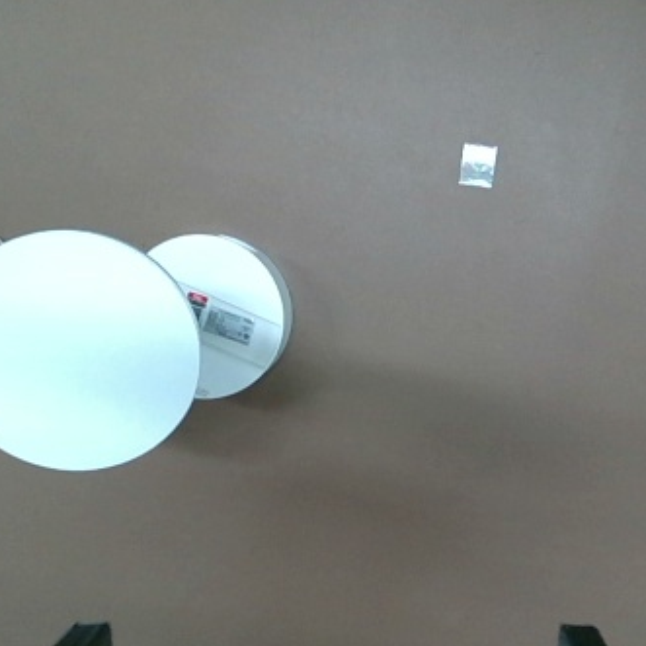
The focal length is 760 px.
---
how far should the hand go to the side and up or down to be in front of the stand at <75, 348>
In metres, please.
Left 0.135 meters / up 0.049 meters
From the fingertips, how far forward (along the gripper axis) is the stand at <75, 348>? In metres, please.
0.193 meters
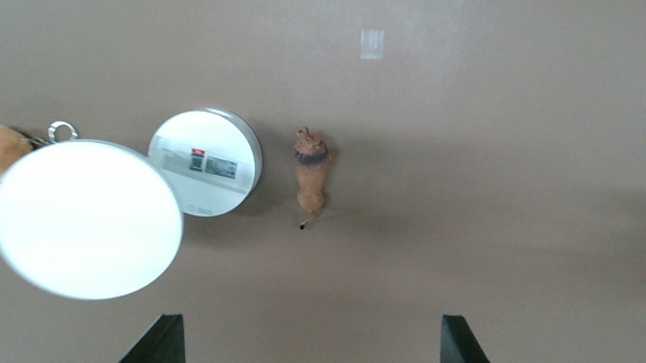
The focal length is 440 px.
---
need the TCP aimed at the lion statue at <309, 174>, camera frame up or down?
Up
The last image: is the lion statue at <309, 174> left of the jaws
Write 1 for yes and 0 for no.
1
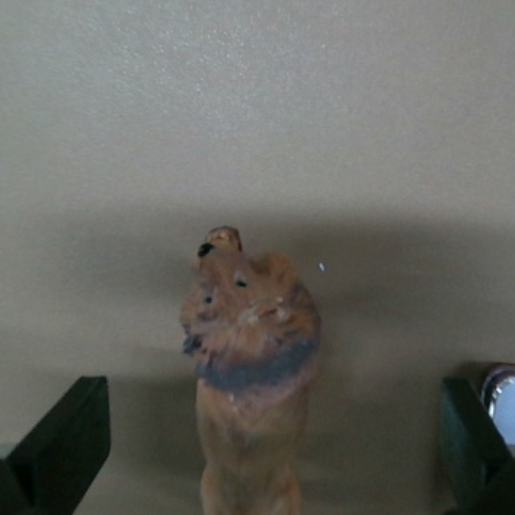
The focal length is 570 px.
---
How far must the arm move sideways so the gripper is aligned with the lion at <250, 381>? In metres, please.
Left 0.004 meters
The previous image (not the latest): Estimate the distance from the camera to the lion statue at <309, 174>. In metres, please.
0.447 meters
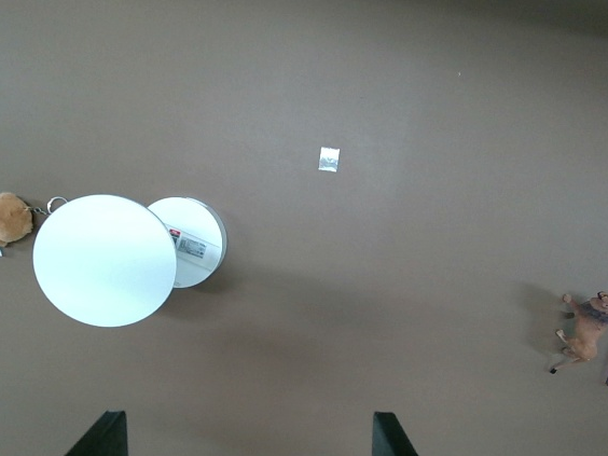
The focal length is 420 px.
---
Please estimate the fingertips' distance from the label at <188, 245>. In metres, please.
0.403 meters
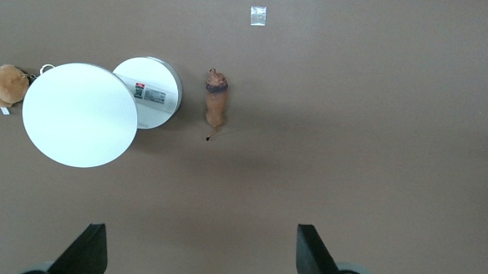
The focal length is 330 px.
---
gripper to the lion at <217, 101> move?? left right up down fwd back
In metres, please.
Right 0.001 meters / up 0.045 meters / forward 0.348 meters
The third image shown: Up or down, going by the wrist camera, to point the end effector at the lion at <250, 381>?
Up
